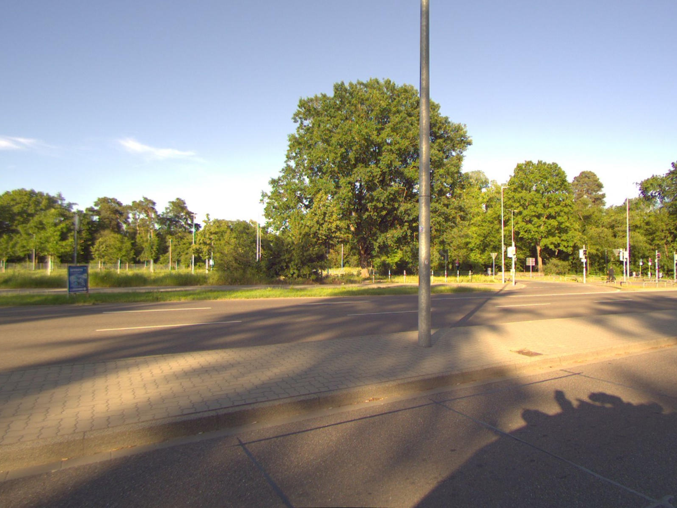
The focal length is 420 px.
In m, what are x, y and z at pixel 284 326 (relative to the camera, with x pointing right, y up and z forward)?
(-1.10, -1.43, 8.58)

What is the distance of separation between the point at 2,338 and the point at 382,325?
270 inches

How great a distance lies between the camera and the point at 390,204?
43823 millimetres

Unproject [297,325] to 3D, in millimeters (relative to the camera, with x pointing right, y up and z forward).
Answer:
(-855, -1435, 8729)

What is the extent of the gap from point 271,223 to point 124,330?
112 ft

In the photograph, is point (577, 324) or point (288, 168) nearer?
point (577, 324)

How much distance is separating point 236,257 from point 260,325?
62.6ft

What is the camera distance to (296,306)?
12333mm

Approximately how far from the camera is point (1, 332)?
301 inches

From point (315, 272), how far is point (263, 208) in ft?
56.3

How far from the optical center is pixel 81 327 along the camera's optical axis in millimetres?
8250

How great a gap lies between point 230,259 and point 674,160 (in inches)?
3520

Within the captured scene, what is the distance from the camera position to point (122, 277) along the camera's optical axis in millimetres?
22877

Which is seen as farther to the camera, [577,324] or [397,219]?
[397,219]

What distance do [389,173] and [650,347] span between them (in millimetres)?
35477

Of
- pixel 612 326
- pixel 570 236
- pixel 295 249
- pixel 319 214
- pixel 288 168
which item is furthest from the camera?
pixel 570 236

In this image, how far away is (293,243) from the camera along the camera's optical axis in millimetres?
27424

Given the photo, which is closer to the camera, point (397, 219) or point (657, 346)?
point (657, 346)

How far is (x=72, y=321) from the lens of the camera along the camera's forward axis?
29.7ft

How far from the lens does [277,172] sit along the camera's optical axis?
45.8 meters

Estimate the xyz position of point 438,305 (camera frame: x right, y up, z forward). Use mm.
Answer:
(3213, -1564, 13271)

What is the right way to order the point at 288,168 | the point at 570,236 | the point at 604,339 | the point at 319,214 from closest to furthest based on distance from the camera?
the point at 604,339, the point at 319,214, the point at 288,168, the point at 570,236

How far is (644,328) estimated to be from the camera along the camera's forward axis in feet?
27.0
